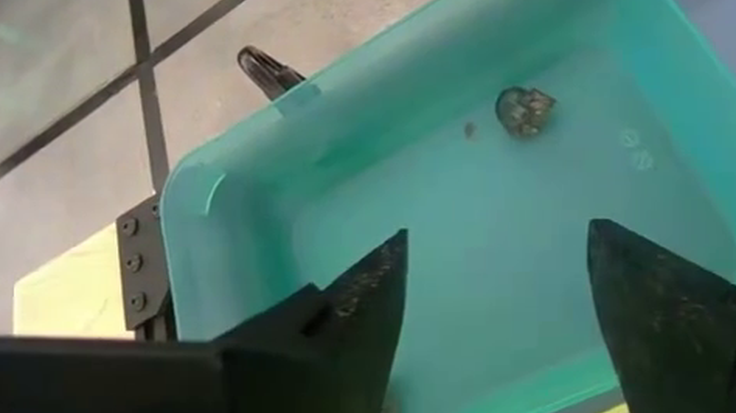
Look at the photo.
The distance between the lens and the small dark trinket is 200mm.
The span of the small dark trinket from edge to edge is 22mm.
